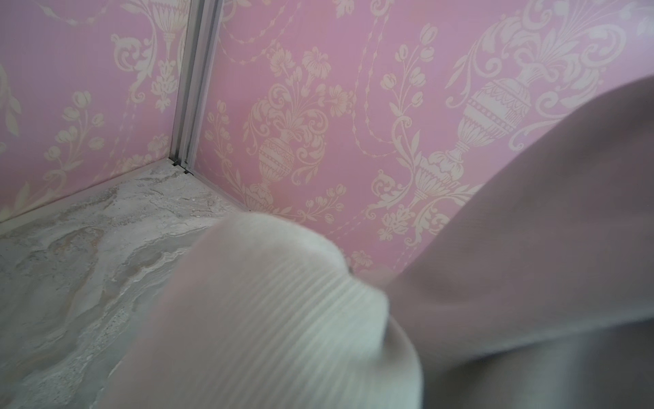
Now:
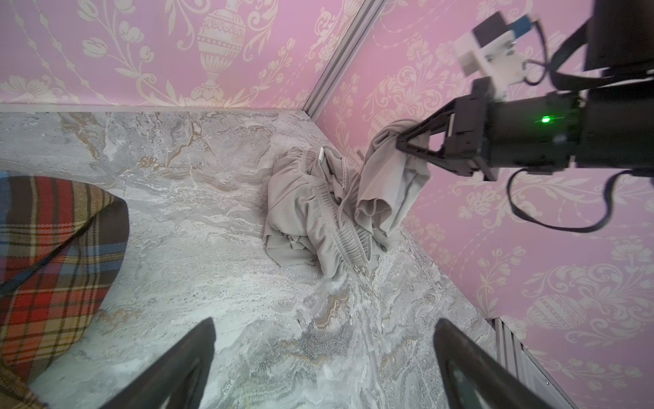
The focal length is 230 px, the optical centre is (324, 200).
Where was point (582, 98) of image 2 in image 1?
moved
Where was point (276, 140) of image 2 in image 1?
[110, 243]
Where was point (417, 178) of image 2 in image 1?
moved
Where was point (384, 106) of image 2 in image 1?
[266, 135]
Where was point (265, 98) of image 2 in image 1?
[88, 174]
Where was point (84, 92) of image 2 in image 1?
out of view
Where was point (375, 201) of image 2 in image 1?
moved
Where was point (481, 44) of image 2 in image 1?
moved
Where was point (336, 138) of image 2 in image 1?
[225, 179]
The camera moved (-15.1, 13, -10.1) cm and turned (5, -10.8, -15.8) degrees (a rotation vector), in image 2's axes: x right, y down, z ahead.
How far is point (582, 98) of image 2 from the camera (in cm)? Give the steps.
Same point in image 1: it moved, so can't triangulate
Depth ≈ 17.4 cm
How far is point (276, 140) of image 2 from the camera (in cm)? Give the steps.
Same point in image 1: (110, 243)
Lens distortion: small
Corrected for the turn = (110, 243) rotated by (-5, 10.8, 15.8) degrees = (172, 209)
Disparity in x = 172 - 276 = -104 px
Pixels from centre = 172 - 324 = -152 px
Depth = (focal length × move right - pixels from centre × move ahead) / disparity = (230 × (-15.1) - (-152) × (-10.1)) / (-104) = (-3473 - 1535.2) / (-104) = -5008.2 / (-104) = 48.2 cm
